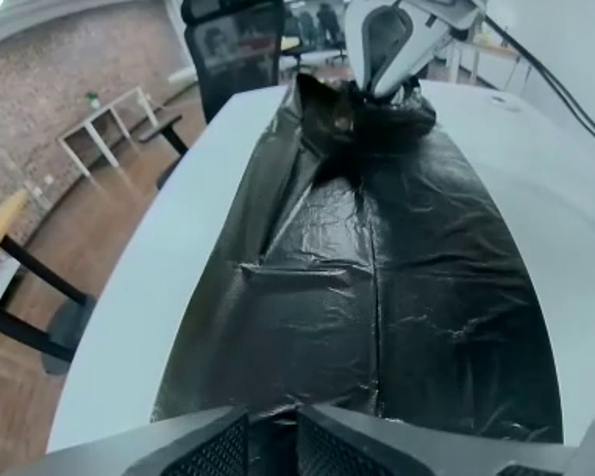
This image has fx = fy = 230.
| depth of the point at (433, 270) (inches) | 5.5 |
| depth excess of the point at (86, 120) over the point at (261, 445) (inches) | 80.9 |
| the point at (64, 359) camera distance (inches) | 31.7 |
